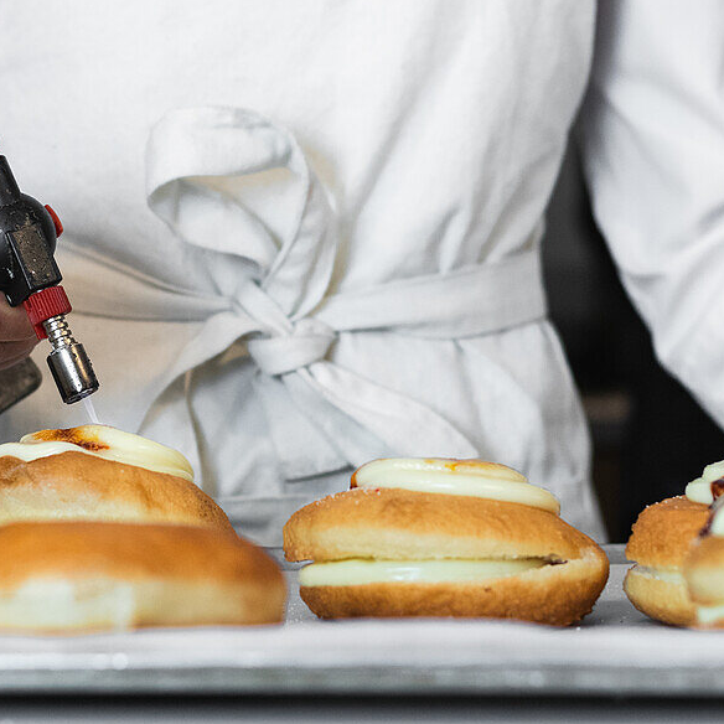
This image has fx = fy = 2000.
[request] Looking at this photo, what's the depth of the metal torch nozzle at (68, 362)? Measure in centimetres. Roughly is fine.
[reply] 74
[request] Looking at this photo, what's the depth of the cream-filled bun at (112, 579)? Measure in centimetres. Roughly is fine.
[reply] 61
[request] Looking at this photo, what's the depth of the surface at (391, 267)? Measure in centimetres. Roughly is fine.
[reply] 93
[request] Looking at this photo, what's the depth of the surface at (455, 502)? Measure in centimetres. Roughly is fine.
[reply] 71
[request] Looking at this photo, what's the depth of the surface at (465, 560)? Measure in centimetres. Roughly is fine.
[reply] 70
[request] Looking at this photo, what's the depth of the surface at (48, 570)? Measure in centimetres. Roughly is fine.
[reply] 62
